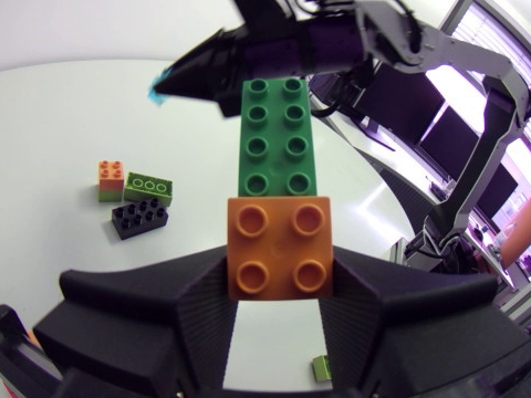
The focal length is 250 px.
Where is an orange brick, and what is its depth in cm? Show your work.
Position in the image: (280, 243)
Edge pixels: (227, 247), (331, 247)
Size in pixels = 331 − 227 = 104 px
True size ≈ 3.5 cm
Distance from the camera = focal length × true size / size in pixels = 250 × 3.5 / 104 = 8.4 cm
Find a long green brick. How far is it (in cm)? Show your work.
Position in the image: (278, 166)
Edge pixels: (240, 138), (311, 136)
Size in pixels = √((311 − 240)² + (138 − 136)²) = 71 px
True size ≈ 2.8 cm
Distance from the camera = focal length × true size / size in pixels = 250 × 2.8 / 71 = 9.9 cm
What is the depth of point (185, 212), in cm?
31.7
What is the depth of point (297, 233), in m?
0.081
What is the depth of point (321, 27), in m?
0.188
